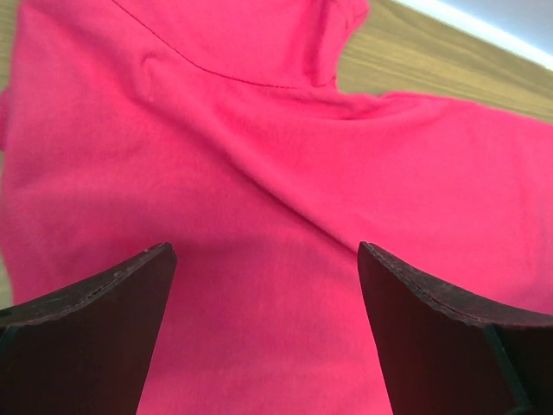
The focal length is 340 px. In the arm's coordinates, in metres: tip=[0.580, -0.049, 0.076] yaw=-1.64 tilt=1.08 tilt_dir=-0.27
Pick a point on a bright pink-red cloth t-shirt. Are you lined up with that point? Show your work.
Bright pink-red cloth t-shirt: at (191, 124)
Where the gripper would land if lowered vertically: (239, 253)
Error right in the picture: about -0.029 m
Error up in the picture: about 0.073 m
Picture right, in the arm's axes = (cos(yaw), sin(yaw)) = (cos(-1.64), sin(-1.64)) = (-0.069, -0.998)
Picture up, in the arm's axes = (-sin(yaw), cos(yaw)) = (0.998, -0.069)
Move = error right * picture right + error up * picture up = -0.029 * (-0.069, -0.998) + 0.073 * (0.998, -0.069) = (0.075, 0.024) m
Target = tip + move = (0.580, -0.049) + (0.075, 0.024) = (0.655, -0.025) m
Distance to move = sqrt(0.075^2 + 0.024^2) = 0.079 m
Lined up (within 0.02 m)? 0.079 >= 0.02, so no
